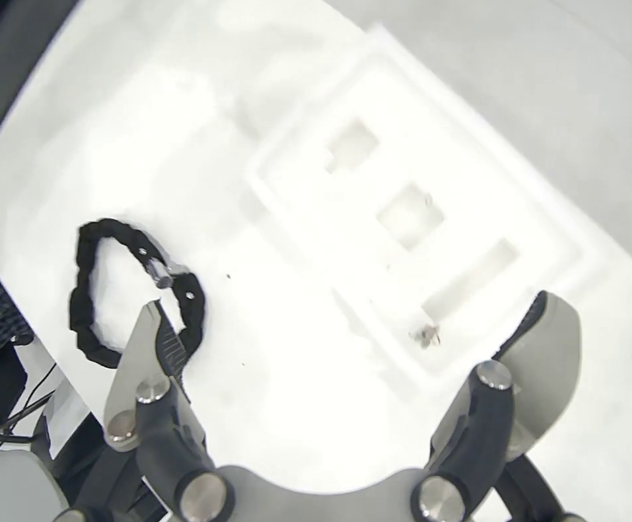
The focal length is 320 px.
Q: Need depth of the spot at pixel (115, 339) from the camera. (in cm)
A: 42.9 centimetres
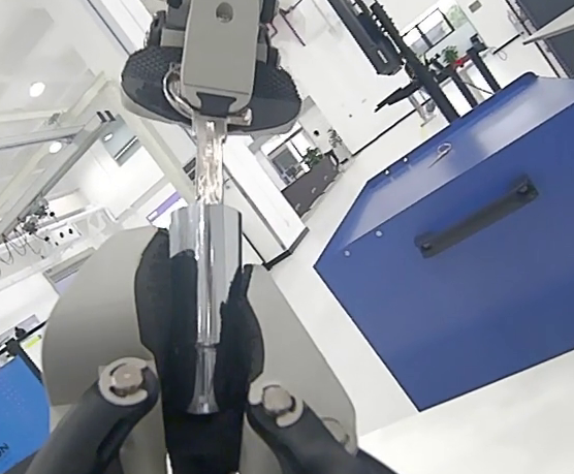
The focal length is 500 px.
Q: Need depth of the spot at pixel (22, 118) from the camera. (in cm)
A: 558.8 centimetres
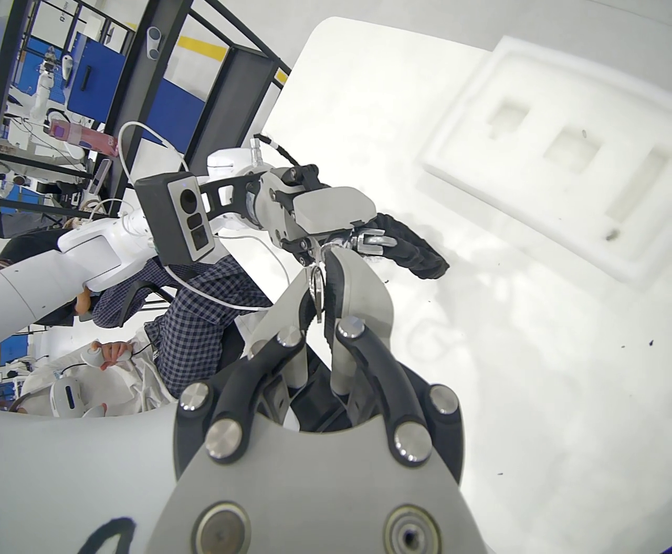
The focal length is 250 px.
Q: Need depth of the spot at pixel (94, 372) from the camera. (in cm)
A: 77.2 centimetres
